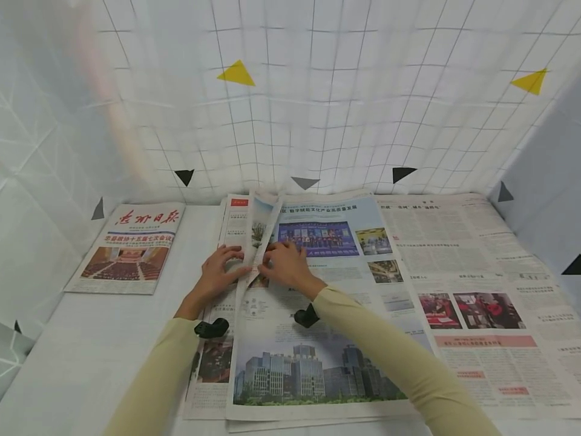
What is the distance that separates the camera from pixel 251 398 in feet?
1.44

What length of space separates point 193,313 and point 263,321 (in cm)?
13.1

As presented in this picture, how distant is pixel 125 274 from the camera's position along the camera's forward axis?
0.60 metres

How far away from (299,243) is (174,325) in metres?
0.34

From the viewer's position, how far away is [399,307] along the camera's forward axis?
556 mm

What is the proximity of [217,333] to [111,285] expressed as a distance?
27.0cm

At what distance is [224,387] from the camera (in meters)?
0.46

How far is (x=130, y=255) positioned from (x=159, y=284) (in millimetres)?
116

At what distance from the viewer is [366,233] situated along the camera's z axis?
692 mm

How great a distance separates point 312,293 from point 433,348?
23.3 cm

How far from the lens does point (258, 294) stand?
1.898ft

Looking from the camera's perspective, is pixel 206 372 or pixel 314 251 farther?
pixel 314 251

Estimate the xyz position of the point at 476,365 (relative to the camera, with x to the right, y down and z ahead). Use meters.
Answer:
(0.320, 0.279, 0.496)

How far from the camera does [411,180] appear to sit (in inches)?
31.10

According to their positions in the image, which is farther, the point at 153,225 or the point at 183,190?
the point at 183,190

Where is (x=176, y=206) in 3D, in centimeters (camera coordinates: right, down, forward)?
(-30.1, -3.4, 75.7)

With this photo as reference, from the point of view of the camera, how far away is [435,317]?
1.822 ft

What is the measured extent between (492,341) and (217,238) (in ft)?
1.96

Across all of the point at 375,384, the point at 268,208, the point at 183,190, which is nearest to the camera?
the point at 375,384

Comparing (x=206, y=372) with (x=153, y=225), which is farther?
(x=153, y=225)

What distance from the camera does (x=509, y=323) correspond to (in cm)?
55.3

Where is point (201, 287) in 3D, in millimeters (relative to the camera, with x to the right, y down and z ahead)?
(-161, 139, 517)

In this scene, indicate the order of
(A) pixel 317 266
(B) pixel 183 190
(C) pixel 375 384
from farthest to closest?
(B) pixel 183 190 > (A) pixel 317 266 > (C) pixel 375 384
